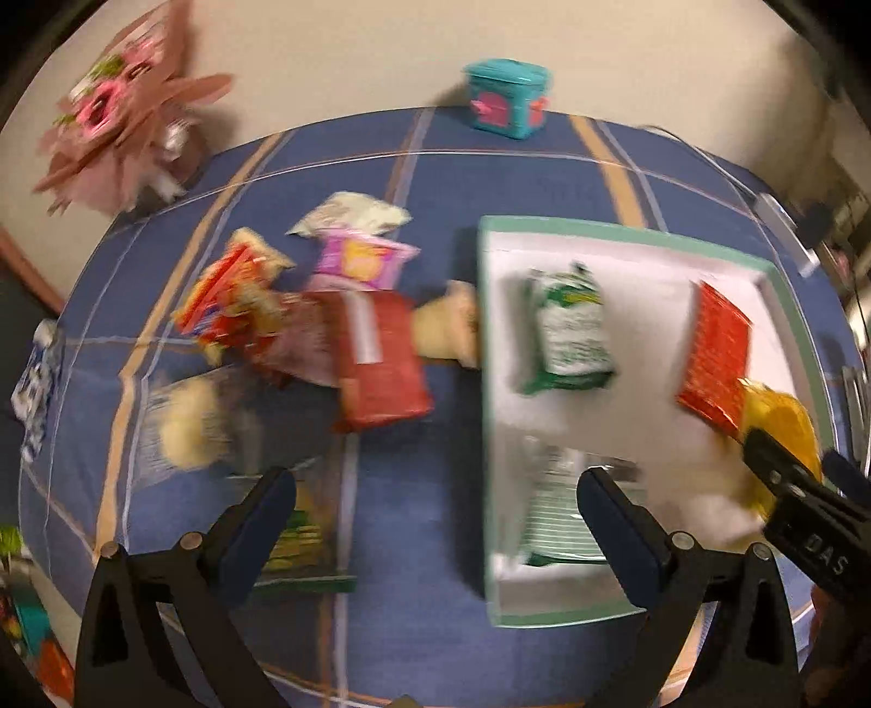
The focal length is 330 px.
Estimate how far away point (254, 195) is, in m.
0.29
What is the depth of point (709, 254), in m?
0.19
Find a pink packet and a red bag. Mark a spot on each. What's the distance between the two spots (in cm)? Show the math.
Pink packet: pixel (355, 259), depth: about 18.8 cm
Red bag: pixel (379, 372), depth: about 15.9 cm
Gap across the image: about 7.1 cm
Depth gap = 18.8 - 15.9 = 2.9 cm
Total distance = sqrt(gap across the image^2 + depth gap^2) = sqrt(7.1^2 + 2.9^2) = 7.7 cm
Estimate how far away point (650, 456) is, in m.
0.16
